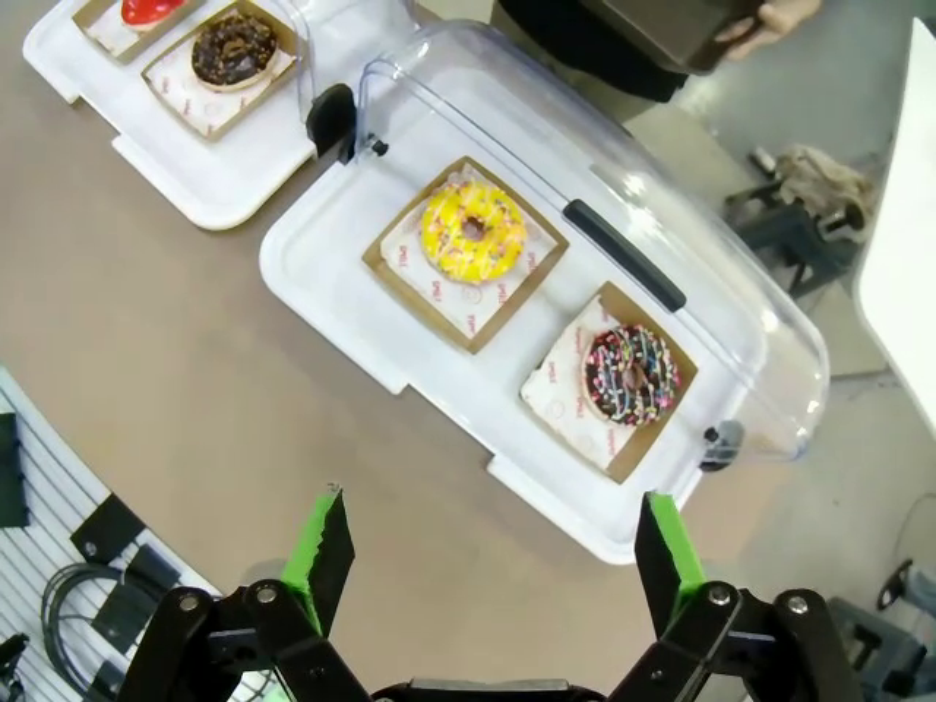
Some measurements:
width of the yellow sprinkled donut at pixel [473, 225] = 9.2 cm.
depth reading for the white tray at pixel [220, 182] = 44.1 cm.
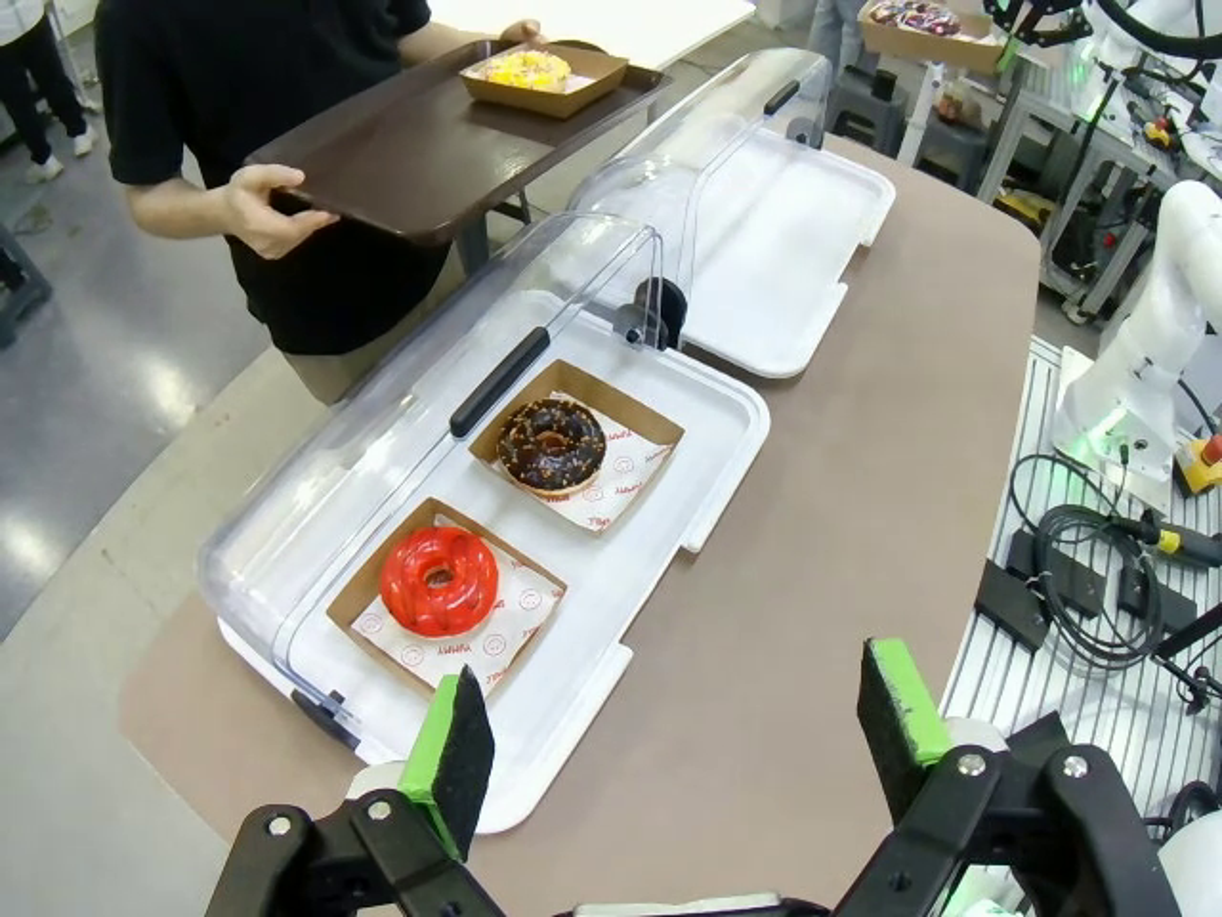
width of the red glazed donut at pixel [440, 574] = 9.0 cm.
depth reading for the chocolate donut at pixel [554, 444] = 59.5 cm.
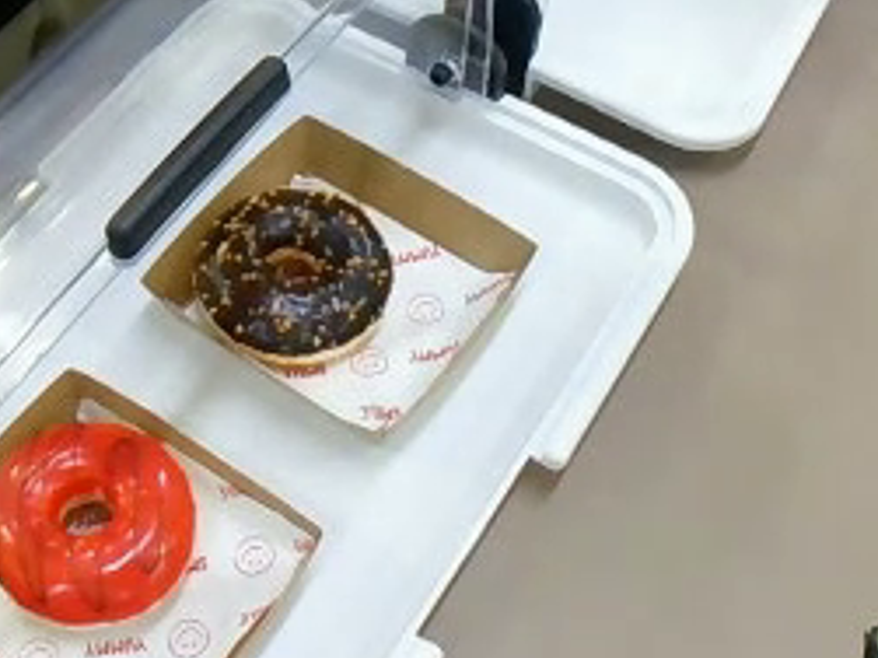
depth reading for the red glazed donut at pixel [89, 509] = 52.1 cm.
